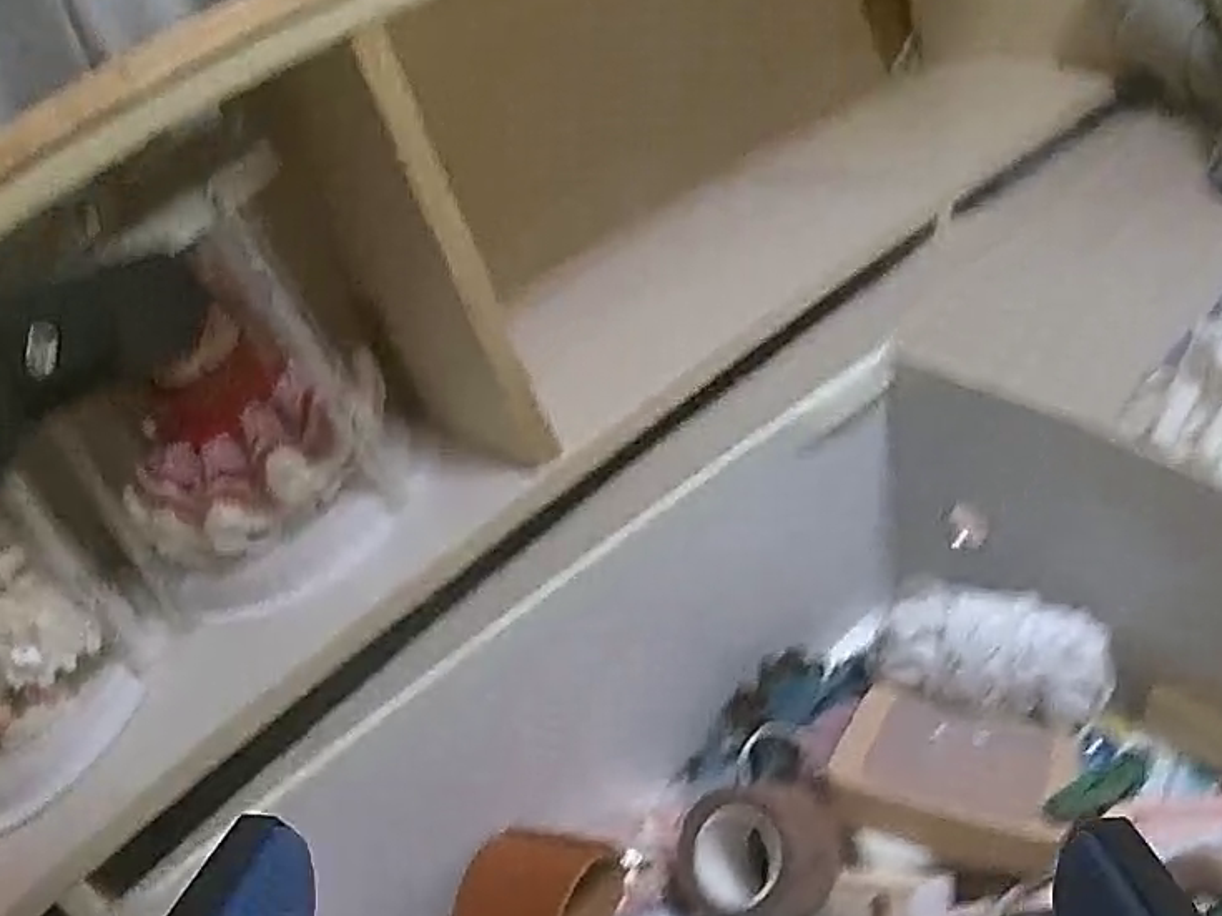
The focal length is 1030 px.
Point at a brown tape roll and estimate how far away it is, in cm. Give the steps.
Location: (758, 858)
Endpoints: (675, 856), (843, 856)
Span in the image = 843 - 675 = 168 px
Physical span ~ 4.8 cm
Distance from the camera = focal length * physical span / span in the image = 1030 * 4.8 / 168 = 29.4 cm
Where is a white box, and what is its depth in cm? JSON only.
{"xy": [582, 700], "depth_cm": 30.8}
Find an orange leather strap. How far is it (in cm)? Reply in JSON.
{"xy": [536, 896], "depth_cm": 27.5}
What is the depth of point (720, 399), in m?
0.595
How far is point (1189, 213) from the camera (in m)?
0.638
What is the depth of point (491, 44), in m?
0.681
